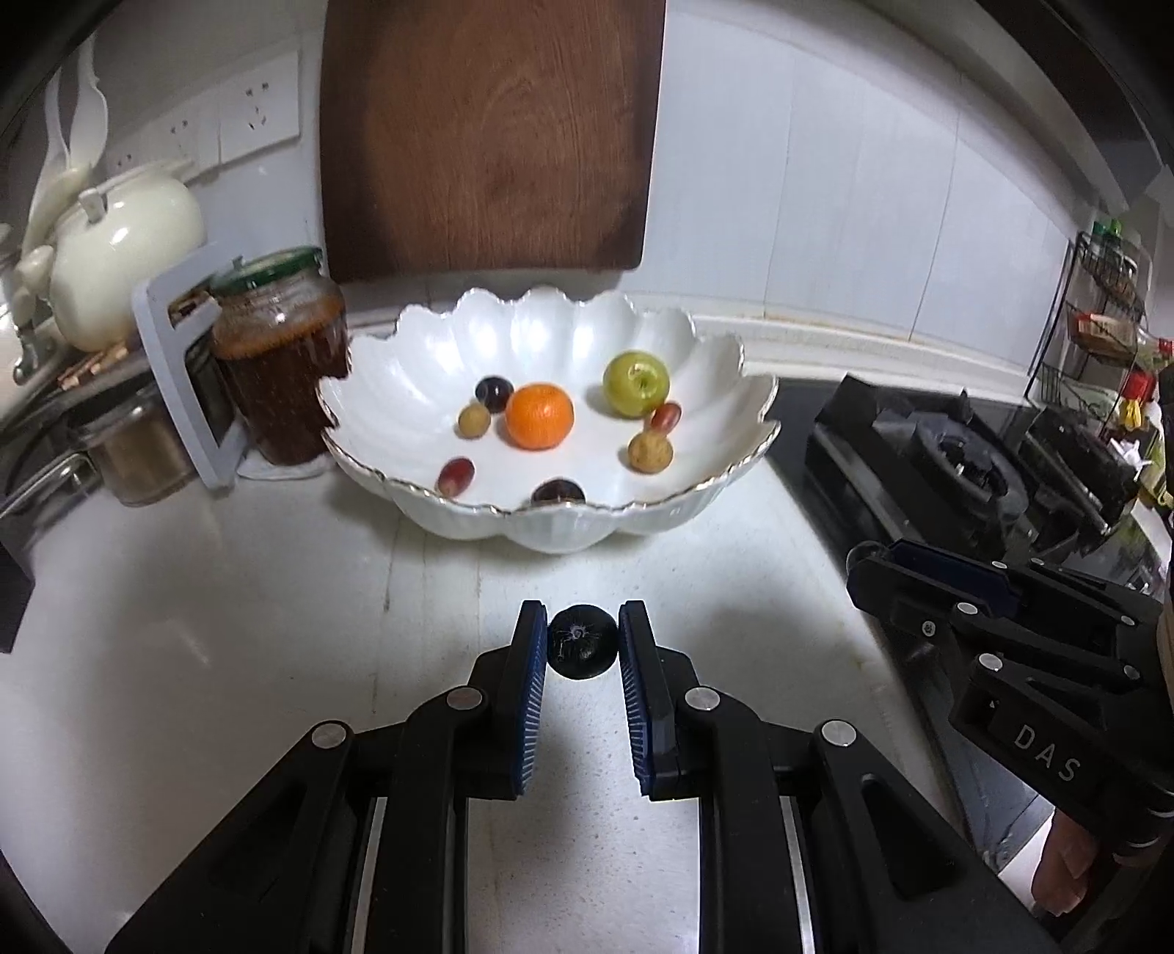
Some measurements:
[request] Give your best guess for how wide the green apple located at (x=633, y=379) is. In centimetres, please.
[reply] 4.8
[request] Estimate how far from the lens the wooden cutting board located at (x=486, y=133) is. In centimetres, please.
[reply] 25.4
